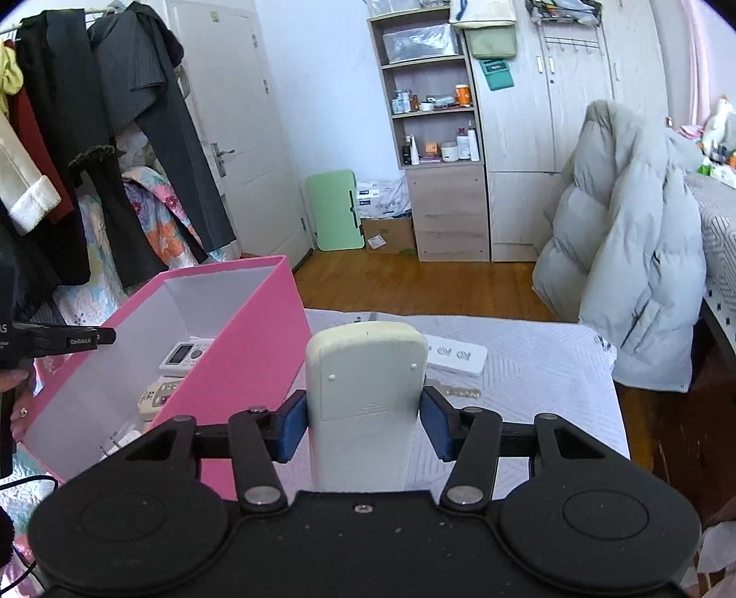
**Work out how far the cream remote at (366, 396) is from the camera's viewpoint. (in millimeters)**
About 119 mm.

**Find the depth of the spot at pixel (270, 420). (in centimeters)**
About 10.1 cm.

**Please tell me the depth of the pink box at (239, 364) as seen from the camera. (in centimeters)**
About 25.0 cm.

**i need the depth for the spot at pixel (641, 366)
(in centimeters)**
About 60.7 cm.

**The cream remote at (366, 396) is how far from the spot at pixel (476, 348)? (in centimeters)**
About 23.6 cm.

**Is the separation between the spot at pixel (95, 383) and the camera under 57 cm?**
Yes.

